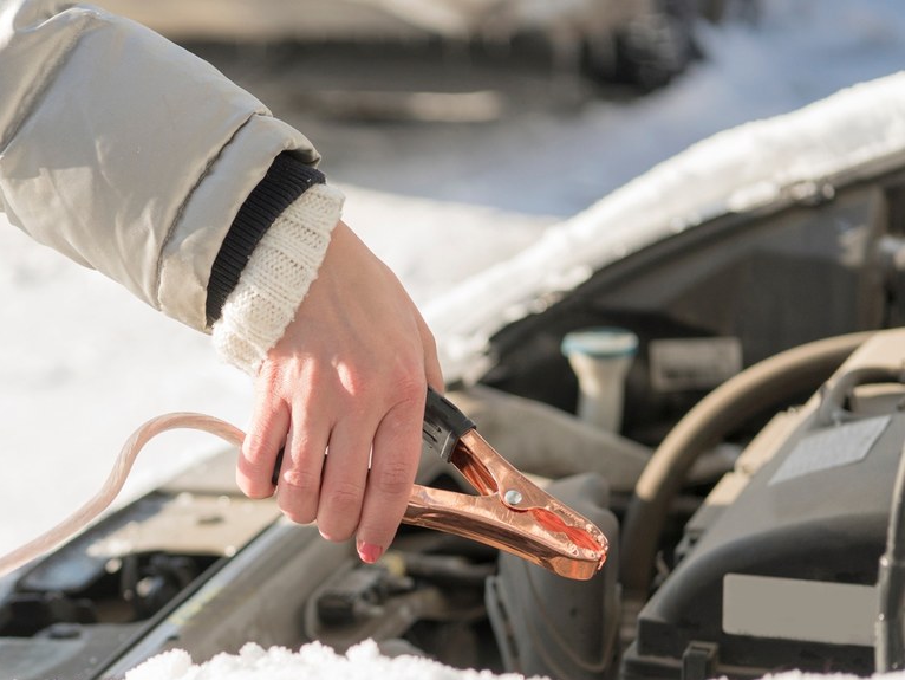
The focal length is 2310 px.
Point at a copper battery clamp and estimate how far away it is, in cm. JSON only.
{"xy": [500, 503], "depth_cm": 104.3}
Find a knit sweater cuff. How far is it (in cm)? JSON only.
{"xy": [277, 278], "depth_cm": 92.4}
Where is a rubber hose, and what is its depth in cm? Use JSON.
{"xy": [709, 434], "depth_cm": 150.6}
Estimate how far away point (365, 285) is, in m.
0.939
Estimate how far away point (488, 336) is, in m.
1.702
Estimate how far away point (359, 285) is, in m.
0.938
